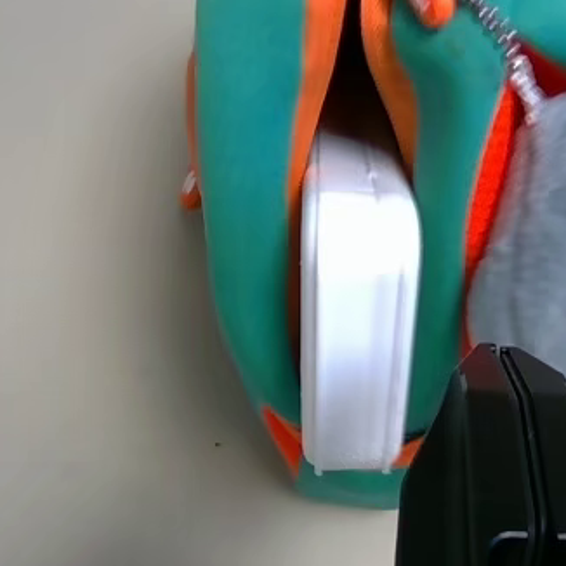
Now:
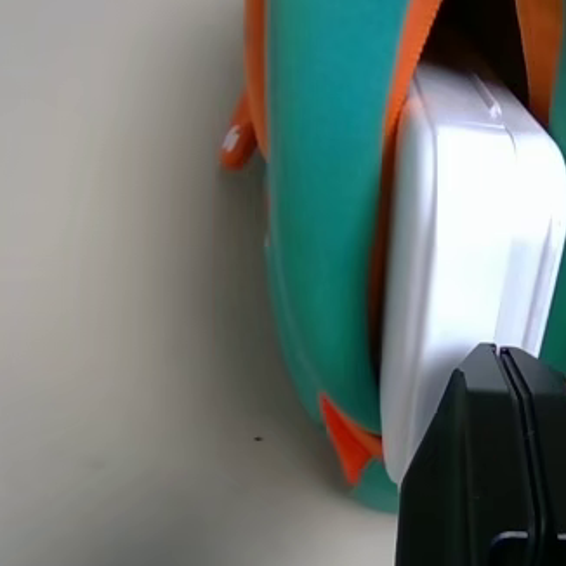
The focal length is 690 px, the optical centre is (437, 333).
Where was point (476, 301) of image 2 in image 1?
[363, 320]
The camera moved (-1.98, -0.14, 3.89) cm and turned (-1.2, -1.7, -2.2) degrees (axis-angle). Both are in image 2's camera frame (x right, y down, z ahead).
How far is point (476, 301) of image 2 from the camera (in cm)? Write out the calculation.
Same point in image 1: (363, 320)
Lens distortion: small
With the camera's turn undone = (363, 320) rotated by (1.2, 1.7, 2.2) degrees = (384, 303)
Disparity in x = 384 − 476 = -92 px
Pixels from centre = 384 − 437 = -53 px
Depth = (focal length × move right − pixels from centre × move ahead) / disparity = (690 × (-1.98) − (-53) × 3.89) / (-92) = (-1366.2 − (-206.17)) / (-92) = -1160.03 / (-92) = 12.6 cm
